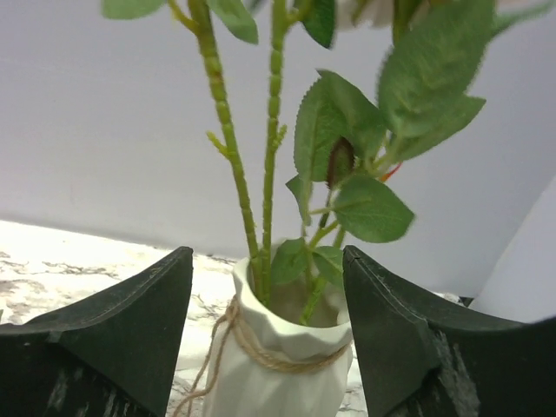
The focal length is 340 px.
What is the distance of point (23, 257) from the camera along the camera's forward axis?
1.481 ft

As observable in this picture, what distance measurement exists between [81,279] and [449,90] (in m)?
0.47

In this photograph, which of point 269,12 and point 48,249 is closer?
point 269,12

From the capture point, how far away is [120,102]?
1.442 feet

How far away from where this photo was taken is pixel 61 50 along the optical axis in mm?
409

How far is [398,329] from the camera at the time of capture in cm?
7.8

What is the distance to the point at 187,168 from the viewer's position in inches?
19.07

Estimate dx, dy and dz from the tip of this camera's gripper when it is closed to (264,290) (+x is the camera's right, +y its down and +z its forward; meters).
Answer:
(-0.002, 0.022, 0.027)

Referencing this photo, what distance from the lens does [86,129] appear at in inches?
17.99

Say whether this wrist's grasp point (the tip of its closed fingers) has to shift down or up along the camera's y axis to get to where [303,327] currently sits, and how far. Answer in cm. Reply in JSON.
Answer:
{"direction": "down", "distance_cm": 2.9}

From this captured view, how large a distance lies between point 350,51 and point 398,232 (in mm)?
319

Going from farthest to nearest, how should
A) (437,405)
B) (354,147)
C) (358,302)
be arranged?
(354,147) → (358,302) → (437,405)

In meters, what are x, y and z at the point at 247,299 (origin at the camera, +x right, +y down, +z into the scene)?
(-0.014, 0.038, 0.147)

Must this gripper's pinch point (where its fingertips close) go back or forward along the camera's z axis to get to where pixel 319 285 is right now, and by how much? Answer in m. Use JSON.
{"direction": "forward", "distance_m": 0.031}

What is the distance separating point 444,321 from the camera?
0.221 ft

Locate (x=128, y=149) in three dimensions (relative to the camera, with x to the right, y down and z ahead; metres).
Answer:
(-0.211, -0.084, 0.471)

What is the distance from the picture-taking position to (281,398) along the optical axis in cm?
14.7

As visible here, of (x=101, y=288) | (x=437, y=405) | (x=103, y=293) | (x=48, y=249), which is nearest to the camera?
(x=437, y=405)

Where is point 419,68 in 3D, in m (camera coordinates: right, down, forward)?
(0.051, -0.052, 0.124)

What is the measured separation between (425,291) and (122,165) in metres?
0.48

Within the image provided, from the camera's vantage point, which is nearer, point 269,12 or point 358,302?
point 358,302

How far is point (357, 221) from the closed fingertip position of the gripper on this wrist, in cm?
4.9

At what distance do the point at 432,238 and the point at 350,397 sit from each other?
0.911 ft

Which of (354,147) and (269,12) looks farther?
(269,12)

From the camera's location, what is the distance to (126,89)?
43.1cm

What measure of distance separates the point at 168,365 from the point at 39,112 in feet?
1.54

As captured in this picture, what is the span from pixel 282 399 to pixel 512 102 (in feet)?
1.51
